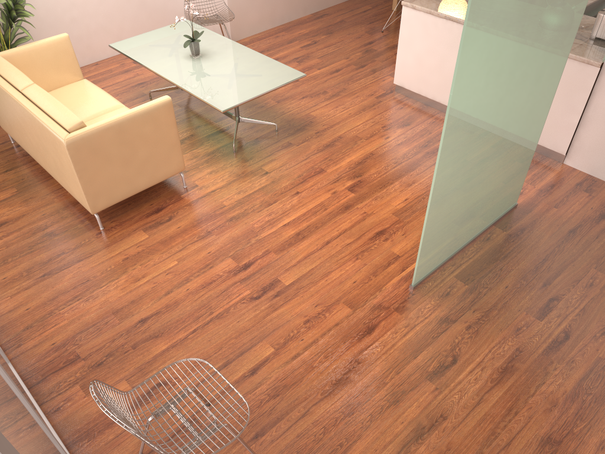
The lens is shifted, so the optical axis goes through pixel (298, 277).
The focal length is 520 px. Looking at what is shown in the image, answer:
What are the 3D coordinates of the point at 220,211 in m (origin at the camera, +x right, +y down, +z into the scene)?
(-0.63, -0.53, 4.20)

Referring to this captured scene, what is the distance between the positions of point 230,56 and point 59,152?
2.02 meters

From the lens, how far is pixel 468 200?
135 inches

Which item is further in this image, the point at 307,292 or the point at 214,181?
the point at 214,181

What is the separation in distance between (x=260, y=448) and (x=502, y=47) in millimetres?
2438

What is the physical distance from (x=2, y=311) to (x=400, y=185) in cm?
315

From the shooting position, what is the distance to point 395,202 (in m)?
4.24

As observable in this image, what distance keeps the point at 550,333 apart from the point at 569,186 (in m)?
1.67

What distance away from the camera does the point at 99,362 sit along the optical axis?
3.20 meters

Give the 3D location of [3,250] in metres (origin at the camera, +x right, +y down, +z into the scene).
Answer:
(-2.22, -0.20, 3.92)

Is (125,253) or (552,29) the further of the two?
(125,253)

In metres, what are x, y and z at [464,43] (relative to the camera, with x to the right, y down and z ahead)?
(0.76, -1.08, 2.40)

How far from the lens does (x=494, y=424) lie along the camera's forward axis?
286 centimetres

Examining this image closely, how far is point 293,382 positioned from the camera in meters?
3.08

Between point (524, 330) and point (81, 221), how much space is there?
336cm

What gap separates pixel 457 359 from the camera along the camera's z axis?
3.17 m

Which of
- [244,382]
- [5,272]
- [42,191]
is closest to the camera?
[244,382]

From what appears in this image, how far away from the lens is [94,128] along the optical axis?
360 centimetres

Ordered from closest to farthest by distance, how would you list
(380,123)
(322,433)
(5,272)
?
(322,433)
(5,272)
(380,123)

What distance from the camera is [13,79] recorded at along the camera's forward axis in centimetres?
408

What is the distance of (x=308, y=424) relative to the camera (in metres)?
2.89

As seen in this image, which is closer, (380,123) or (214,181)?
(214,181)

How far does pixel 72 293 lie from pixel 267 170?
1929mm
